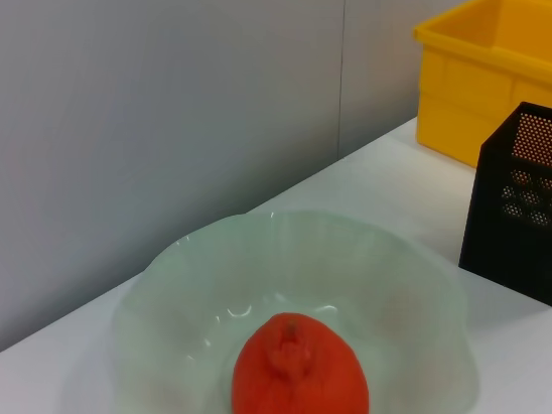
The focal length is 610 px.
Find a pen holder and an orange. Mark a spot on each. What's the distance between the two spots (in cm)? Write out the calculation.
Pen holder: at (524, 201), depth ≈ 39.8 cm
Orange: at (299, 383), depth ≈ 32.6 cm
Difference across the image ≈ 18.0 cm
Depth difference = 39.8 − 32.6 = 7.2 cm
Total distance = √(difference across the image² + depth difference²) = √(18.0² + 7.2²) = 19.4 cm
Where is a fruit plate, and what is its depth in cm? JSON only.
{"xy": [175, 296], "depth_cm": 41.4}
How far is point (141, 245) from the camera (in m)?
0.524
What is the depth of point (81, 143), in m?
0.439
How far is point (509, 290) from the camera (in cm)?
44.4
